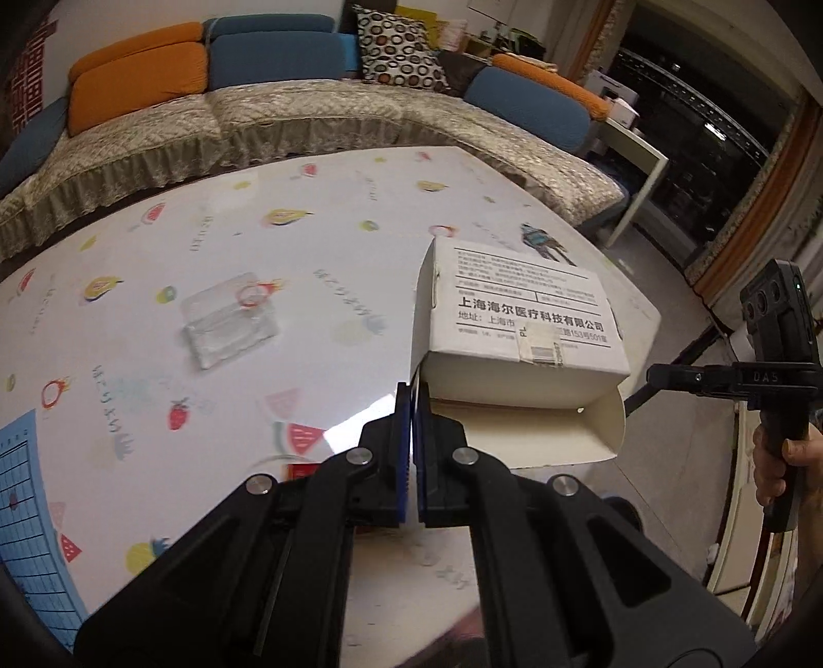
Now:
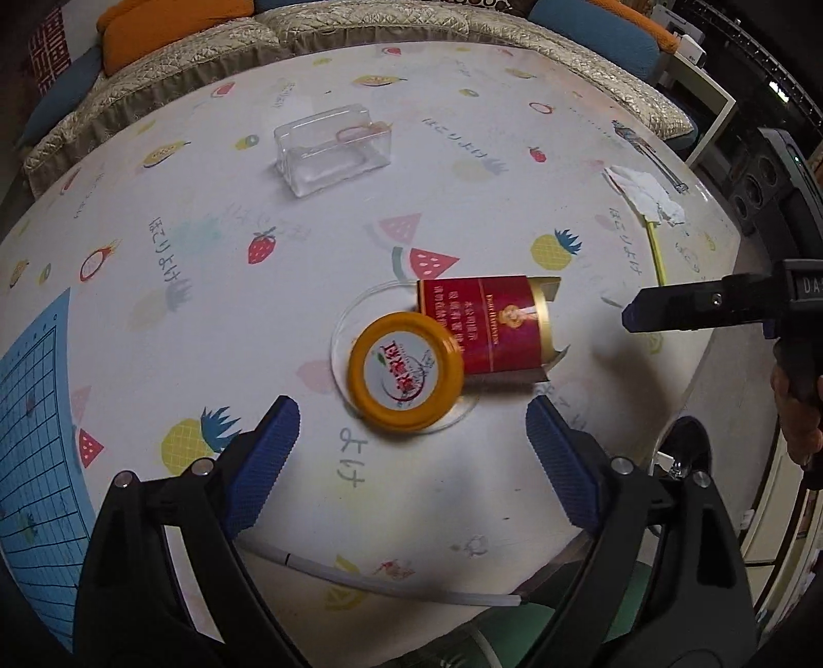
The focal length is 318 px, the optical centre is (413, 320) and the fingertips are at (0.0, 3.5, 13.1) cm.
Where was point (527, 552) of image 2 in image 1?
[396, 647]
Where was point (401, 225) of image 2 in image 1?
[283, 400]
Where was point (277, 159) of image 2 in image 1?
[187, 324]
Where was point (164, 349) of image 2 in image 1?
[117, 488]
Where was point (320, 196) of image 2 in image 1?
[222, 367]
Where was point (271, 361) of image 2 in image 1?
[192, 510]
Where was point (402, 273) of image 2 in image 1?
[282, 447]
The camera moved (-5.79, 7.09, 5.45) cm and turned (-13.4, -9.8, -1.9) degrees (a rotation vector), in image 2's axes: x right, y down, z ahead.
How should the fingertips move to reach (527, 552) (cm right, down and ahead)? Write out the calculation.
Same point in image 1: (396, 647)
Lens distortion: too large to triangulate
Estimated depth: about 13.6 cm
Right of the camera: about 6.5 cm
Down from the camera: about 13.1 cm
From the fingertips = (right, down, depth) - fingertips = (6.5, 13.1, 13.6) - (0.0, 3.5, 13.1) = (6.5, 9.6, 0.5) cm
Would closing now pinch that exact spot? no
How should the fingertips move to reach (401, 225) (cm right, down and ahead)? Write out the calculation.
Same point in image 1: (283, 400)
Lens distortion: too large to triangulate
Estimated depth: about 21.6 cm
Right of the camera: about -0.8 cm
Down from the camera: about -6.7 cm
From the fingertips = (right, down, depth) - fingertips = (-0.8, -6.7, 21.6) - (0.0, 3.5, 13.1) = (-0.8, -10.2, 8.5) cm
Would closing now pinch that exact spot? no
